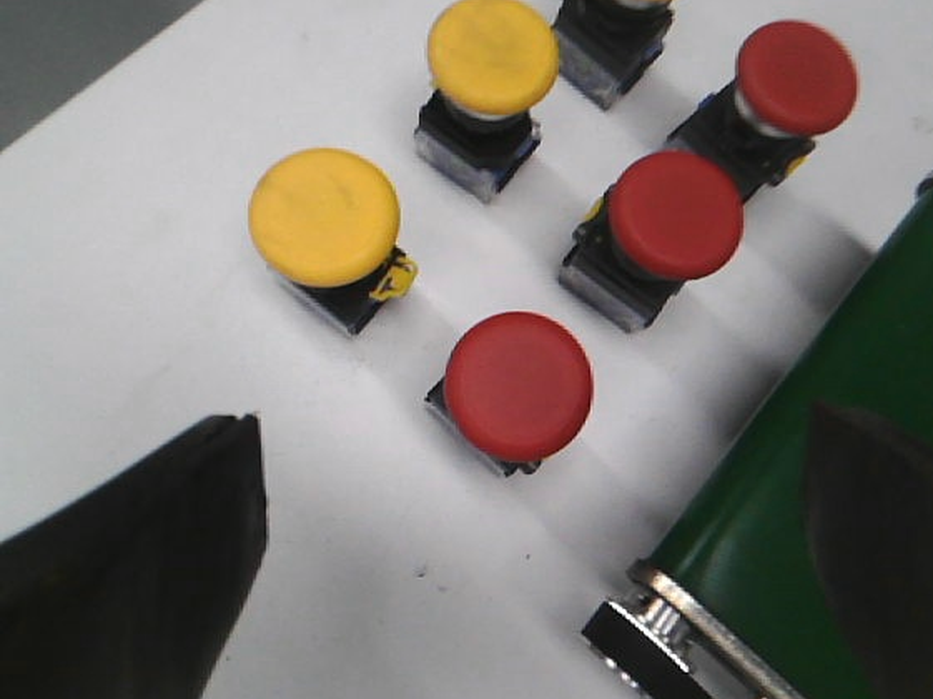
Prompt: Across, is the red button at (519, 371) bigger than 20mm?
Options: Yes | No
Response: Yes

